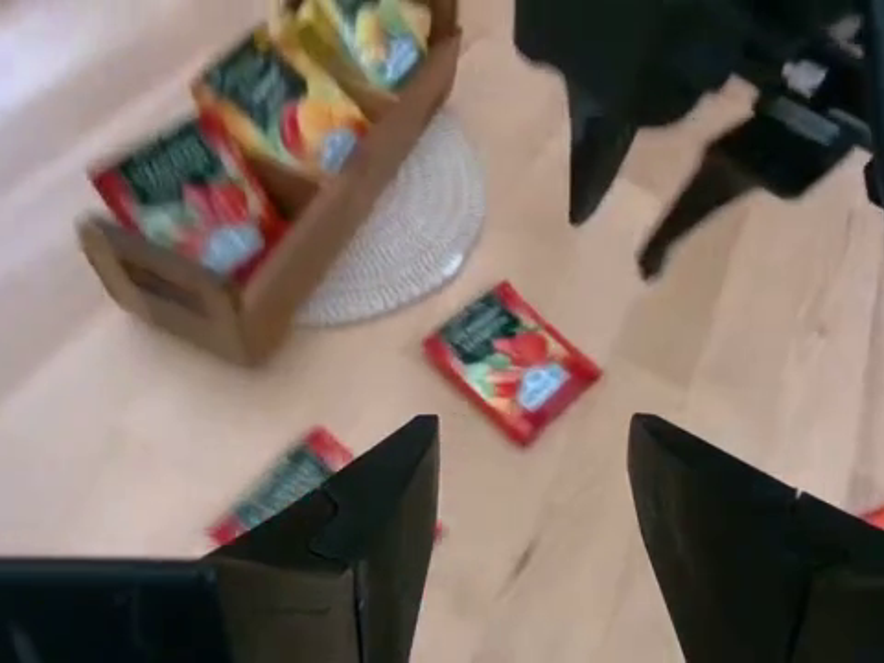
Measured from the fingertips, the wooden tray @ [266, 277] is 17.9 cm away.
